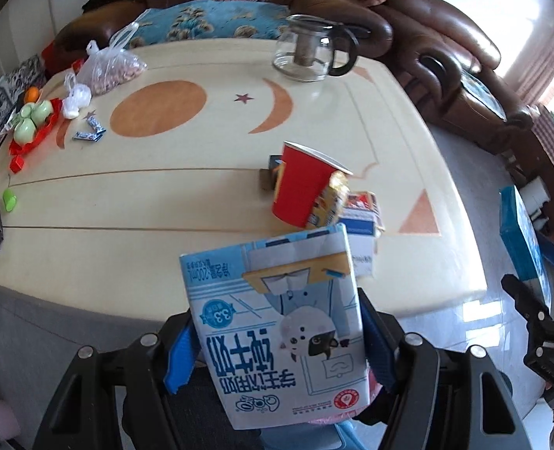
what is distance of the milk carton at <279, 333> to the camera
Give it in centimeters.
8.1 centimetres

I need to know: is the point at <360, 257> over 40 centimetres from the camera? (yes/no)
no

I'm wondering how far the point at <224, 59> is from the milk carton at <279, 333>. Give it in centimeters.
64.8 centimetres

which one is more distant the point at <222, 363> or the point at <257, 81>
the point at <257, 81>

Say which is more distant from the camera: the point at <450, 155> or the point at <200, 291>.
the point at <450, 155>

